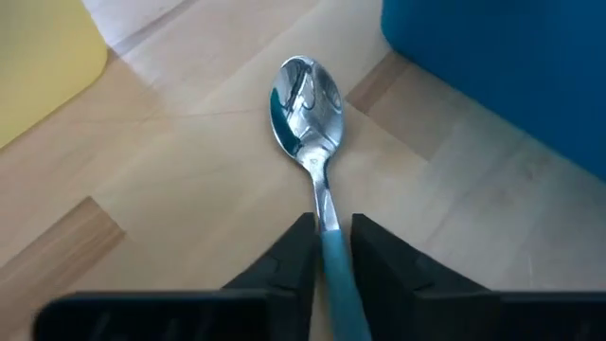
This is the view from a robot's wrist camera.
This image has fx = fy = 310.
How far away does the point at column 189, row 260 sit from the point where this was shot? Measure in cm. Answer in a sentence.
Along the camera's viewing axis, the point at column 189, row 260 is 9.0cm out.

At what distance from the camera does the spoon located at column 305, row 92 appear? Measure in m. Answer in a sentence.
The camera is separated from the spoon located at column 305, row 92 by 0.100m.

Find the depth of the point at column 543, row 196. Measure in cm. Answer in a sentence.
Relative to the camera, the point at column 543, row 196 sits at a depth of 9.8cm.

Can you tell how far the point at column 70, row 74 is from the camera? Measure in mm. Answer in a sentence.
The point at column 70, row 74 has a depth from the camera of 107mm.

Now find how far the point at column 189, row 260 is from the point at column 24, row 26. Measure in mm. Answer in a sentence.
Going straight from the point at column 24, row 26 to the point at column 189, row 260 covers 92mm.

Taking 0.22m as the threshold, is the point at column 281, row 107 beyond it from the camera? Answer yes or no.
No.

